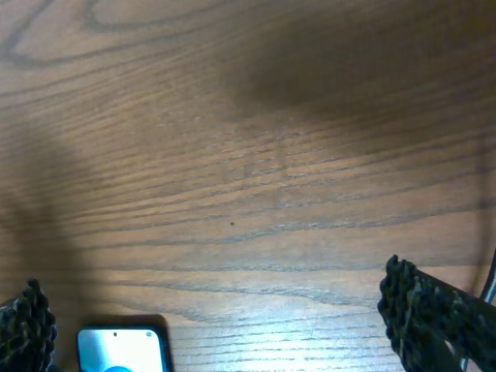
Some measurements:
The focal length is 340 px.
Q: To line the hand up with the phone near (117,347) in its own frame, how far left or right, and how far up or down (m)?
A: left by 0.064 m, then down by 0.137 m
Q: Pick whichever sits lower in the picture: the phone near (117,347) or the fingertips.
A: the phone near (117,347)
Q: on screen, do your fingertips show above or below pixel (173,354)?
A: above
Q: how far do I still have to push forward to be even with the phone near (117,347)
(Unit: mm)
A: 99 mm
